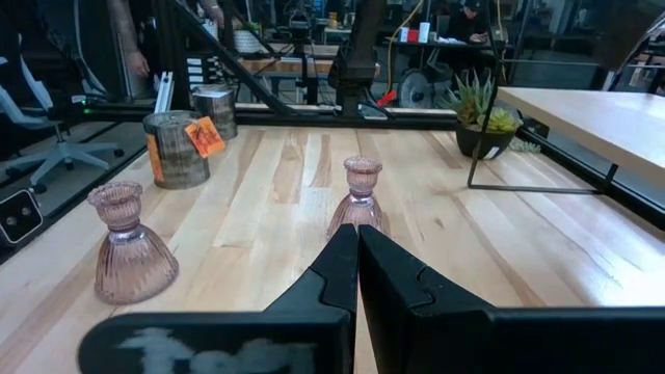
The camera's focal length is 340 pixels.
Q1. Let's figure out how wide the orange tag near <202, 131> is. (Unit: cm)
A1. 3.4

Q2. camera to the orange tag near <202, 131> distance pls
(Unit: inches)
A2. 17.7

